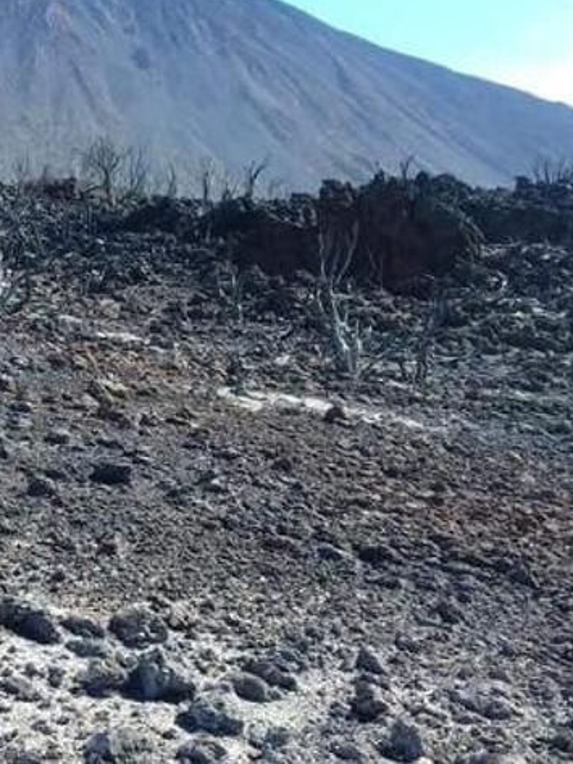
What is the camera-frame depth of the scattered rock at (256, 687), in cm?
404.7
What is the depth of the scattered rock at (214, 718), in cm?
377.1
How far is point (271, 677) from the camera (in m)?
4.17
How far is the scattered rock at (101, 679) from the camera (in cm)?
394.7
